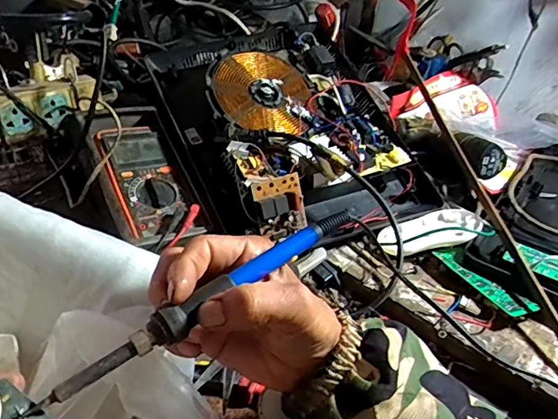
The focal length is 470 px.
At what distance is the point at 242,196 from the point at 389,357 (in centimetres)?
26.5

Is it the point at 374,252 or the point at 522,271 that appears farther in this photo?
the point at 374,252

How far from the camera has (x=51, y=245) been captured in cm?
34.0

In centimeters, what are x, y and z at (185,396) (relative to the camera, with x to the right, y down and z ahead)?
(-6.6, 13.1, 33.3)

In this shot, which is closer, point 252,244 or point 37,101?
point 252,244

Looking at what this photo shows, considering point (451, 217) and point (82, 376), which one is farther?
point (451, 217)

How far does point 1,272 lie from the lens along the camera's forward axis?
0.343 m

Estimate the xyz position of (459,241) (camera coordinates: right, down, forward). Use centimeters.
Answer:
(20.7, 3.7, 54.4)

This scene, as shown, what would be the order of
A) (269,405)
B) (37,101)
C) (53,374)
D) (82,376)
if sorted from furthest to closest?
(37,101) > (269,405) > (53,374) > (82,376)

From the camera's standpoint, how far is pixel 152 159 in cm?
56.5

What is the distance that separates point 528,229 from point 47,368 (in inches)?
21.00

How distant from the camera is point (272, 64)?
654 mm

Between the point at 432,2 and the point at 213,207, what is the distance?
71.4 cm

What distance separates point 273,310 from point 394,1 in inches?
34.64

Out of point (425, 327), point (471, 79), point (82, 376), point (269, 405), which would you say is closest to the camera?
point (82, 376)

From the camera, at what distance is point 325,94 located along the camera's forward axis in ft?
2.200

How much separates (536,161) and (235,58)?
18.79 inches

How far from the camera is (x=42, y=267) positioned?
0.338 meters

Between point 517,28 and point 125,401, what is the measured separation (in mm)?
1293

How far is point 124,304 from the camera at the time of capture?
32.8cm

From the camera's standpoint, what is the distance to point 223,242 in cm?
29.4

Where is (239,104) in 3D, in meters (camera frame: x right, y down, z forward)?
(-0.050, -0.133, 0.600)

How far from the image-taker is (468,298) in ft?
1.617
